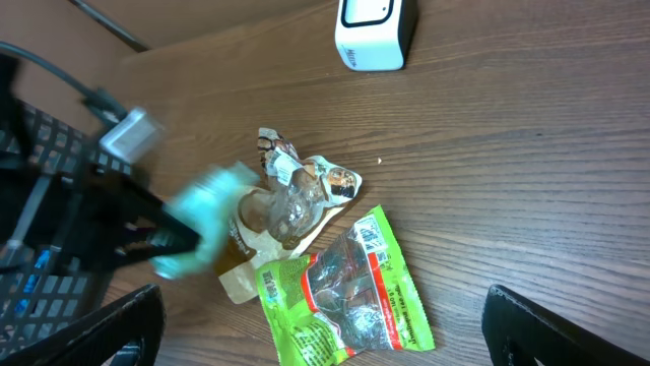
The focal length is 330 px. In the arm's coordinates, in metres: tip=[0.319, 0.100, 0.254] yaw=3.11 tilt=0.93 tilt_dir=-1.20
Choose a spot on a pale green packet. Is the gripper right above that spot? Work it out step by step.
Pale green packet: at (341, 304)
Where the gripper would land: (453, 315)
Offset right in the image ≈ -0.098 m
Offset up in the image ≈ 0.010 m
Image right, in the arm's axes = (cos(yaw), sin(yaw)) = (cos(3.11), sin(3.11)) = (-1.000, 0.032)
Image up, in the arm's axes = (-sin(yaw), cos(yaw)) = (-0.032, -1.000)
Move = offset right * image right + offset up * image up = -0.098 * (-1.000, 0.032) + 0.010 * (-0.032, -1.000) = (0.098, -0.013) m
Goal = tip + move = (0.319, 0.100) + (0.098, -0.013) = (0.417, 0.087) m
Distance to move = sqrt(0.098^2 + (-0.013)^2) = 0.099 m
Lined up (within 0.02 m)? 0.099 >= 0.02, so no
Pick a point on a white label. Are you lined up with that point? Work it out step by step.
White label: at (367, 227)
Where the gripper would land: (453, 315)
Offset right in the image ≈ -0.070 m
Offset up in the image ≈ 0.087 m
Image right, in the arm's axes = (cos(yaw), sin(yaw)) = (cos(3.11), sin(3.11)) = (-1.000, 0.032)
Image up, in the arm's axes = (-sin(yaw), cos(yaw)) = (-0.032, -1.000)
Move = offset right * image right + offset up * image up = -0.070 * (-1.000, 0.032) + 0.087 * (-0.032, -1.000) = (0.067, -0.089) m
Goal = tip + move = (0.319, 0.100) + (0.067, -0.089) = (0.386, 0.011) m
Distance to move = sqrt(0.067^2 + (-0.089)^2) = 0.111 m
Lined up (within 0.02 m)? 0.111 >= 0.02, so no
